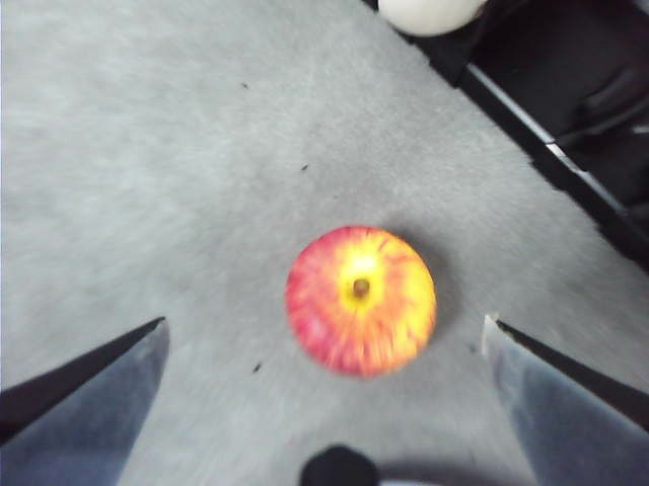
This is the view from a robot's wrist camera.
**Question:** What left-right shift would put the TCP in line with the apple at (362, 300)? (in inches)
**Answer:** Right 0.5 inches

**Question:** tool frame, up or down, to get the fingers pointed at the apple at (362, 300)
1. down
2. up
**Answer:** 1.

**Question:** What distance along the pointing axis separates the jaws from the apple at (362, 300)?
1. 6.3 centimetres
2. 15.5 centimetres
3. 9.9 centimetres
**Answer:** 1.

